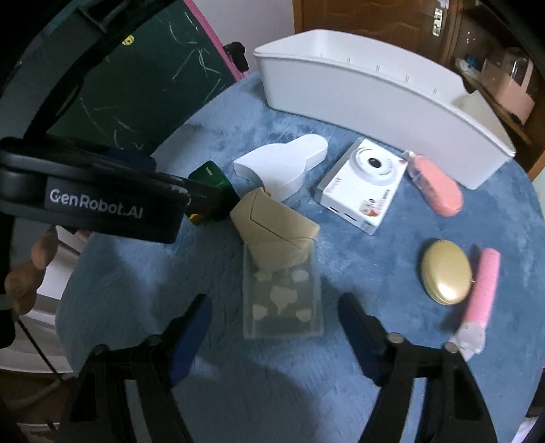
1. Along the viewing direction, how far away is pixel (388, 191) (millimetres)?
153 millimetres.
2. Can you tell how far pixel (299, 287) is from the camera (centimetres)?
14.4 centimetres.
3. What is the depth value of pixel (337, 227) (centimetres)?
16.1 centimetres.
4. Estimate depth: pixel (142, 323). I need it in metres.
0.139 metres.
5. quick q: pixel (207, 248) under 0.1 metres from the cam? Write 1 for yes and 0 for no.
0
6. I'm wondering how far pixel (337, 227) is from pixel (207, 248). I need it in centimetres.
10.4 centimetres.
